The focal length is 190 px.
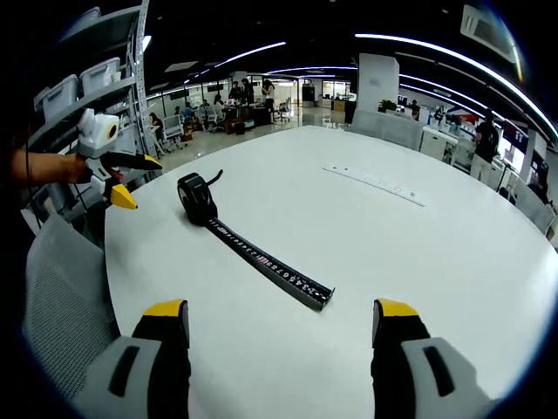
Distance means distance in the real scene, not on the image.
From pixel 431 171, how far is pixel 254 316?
2.456 feet

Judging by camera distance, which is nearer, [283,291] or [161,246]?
[283,291]

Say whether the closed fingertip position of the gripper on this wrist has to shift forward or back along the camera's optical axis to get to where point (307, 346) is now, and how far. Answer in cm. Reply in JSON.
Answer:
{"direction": "forward", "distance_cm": 3.2}

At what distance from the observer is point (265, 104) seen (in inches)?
183.27

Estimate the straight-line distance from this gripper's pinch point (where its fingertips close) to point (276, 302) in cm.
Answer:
8.8

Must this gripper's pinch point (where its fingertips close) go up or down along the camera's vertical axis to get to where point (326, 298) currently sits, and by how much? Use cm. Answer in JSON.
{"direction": "down", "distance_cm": 3.2}

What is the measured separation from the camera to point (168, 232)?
12.14 inches

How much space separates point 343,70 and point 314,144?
5.88 m

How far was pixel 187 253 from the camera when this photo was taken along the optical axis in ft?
0.88

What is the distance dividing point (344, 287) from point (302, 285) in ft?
0.19

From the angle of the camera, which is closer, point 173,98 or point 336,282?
point 336,282

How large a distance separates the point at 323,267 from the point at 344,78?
6.44 metres

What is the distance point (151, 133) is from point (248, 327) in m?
1.08

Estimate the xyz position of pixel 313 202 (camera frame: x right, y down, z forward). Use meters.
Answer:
(0.064, -0.027, 0.370)

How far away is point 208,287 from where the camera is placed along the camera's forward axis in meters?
0.22

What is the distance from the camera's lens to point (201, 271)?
240 mm

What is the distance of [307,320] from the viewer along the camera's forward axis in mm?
182

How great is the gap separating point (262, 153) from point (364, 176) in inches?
14.15

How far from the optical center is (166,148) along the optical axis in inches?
134.94

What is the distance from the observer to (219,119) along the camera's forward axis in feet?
14.25

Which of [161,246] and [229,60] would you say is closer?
[161,246]

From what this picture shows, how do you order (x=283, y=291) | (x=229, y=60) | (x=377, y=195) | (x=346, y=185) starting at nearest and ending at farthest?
(x=283, y=291), (x=377, y=195), (x=346, y=185), (x=229, y=60)

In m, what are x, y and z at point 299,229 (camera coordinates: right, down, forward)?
(0.029, 0.023, 0.306)

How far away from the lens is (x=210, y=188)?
17.20 inches

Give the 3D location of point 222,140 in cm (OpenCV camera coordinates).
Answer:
(-130.1, -163.3, 367.3)

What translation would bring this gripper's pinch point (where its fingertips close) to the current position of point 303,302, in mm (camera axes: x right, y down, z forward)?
(22, 40, 73)

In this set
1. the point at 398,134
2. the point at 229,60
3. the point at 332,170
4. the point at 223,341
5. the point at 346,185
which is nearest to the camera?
the point at 223,341
